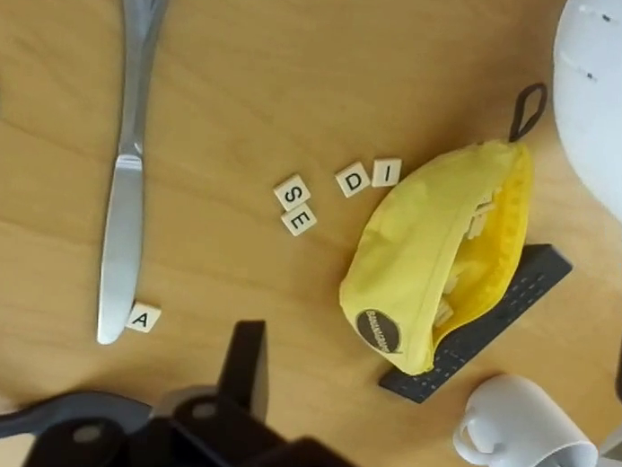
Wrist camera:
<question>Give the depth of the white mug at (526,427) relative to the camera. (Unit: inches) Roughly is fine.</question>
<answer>22in</answer>
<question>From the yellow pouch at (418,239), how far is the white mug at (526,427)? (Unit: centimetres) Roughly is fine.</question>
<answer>23cm</answer>
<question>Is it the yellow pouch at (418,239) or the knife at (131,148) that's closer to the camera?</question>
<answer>the knife</answer>
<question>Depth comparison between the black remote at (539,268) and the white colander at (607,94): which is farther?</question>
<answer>the black remote</answer>
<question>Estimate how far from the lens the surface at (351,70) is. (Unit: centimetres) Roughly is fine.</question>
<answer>39cm</answer>
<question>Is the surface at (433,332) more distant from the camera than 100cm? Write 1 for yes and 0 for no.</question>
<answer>0</answer>
